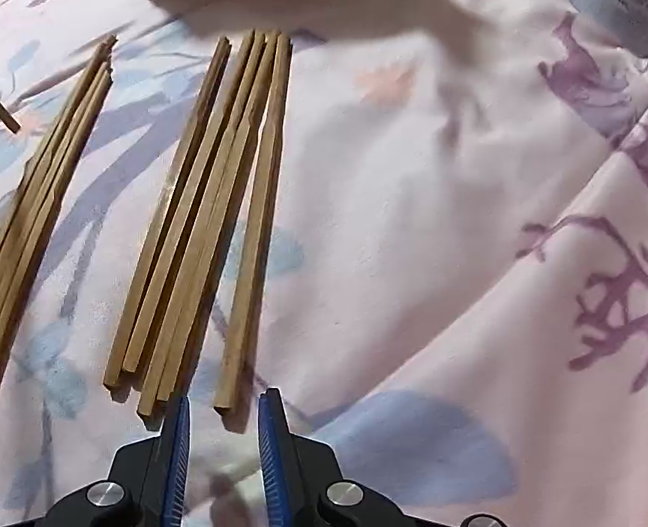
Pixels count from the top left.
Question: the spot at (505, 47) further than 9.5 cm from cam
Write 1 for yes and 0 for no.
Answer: 1

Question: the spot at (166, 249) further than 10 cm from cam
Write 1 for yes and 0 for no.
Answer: 1

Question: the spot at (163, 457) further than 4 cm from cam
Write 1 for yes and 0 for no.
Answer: 1

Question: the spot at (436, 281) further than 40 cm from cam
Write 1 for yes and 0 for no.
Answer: 0

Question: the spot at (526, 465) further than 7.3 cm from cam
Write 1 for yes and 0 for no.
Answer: 1

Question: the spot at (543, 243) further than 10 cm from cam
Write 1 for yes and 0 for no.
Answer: 1

